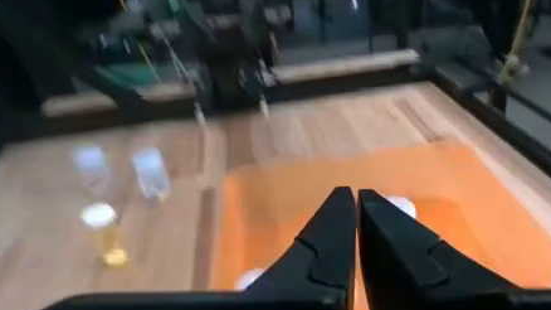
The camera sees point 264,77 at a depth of 30.4 inches.
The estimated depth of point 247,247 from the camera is 16.7 inches.
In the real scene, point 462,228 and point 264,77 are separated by 19.0 inches, point to point.
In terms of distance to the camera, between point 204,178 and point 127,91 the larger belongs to point 127,91.
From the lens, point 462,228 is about 15.7 inches away.
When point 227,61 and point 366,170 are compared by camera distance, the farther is point 227,61.
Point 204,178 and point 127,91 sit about 10.3 inches from each other.
